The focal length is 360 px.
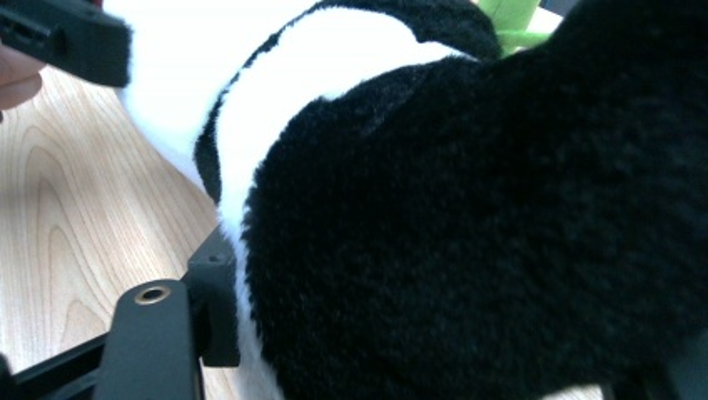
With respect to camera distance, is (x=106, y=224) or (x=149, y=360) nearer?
(x=149, y=360)

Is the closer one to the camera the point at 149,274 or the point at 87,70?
the point at 87,70

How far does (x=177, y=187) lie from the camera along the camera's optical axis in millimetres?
237

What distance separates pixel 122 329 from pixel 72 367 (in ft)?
0.054

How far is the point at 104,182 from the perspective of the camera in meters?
0.242

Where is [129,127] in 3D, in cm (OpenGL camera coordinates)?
(-17.1, 5.5, -27.6)

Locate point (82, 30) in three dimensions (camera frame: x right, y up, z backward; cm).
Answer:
(-8.3, 5.2, -11.0)

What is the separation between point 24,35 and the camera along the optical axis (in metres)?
0.112

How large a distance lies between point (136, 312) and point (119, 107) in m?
0.286

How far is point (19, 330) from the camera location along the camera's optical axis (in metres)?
0.181

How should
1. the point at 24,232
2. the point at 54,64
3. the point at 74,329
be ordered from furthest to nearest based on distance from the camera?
the point at 24,232, the point at 74,329, the point at 54,64

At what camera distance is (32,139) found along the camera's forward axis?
0.888 feet

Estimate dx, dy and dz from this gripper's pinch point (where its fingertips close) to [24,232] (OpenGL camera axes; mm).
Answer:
(-208, -13, -106)

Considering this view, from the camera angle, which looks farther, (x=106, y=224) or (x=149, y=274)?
(x=106, y=224)

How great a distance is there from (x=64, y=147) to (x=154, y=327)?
0.898ft

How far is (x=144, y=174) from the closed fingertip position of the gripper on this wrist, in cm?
20.3

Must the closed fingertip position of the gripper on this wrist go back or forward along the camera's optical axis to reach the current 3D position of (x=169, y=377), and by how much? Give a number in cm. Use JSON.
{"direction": "back", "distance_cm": 5.9}

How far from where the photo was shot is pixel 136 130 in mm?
273

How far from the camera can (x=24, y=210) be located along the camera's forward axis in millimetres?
229

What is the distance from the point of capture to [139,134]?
0.887 ft

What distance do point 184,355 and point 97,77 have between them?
4.20 inches

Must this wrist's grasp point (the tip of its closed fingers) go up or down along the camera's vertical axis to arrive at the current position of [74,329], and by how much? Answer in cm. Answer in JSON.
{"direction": "down", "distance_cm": 5.9}

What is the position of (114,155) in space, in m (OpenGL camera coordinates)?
(-0.170, 0.031, -0.257)

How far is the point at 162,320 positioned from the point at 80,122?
0.292m

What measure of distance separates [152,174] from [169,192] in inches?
0.94

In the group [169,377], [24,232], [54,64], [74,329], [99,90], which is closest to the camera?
[169,377]

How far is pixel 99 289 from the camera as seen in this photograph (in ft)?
0.636
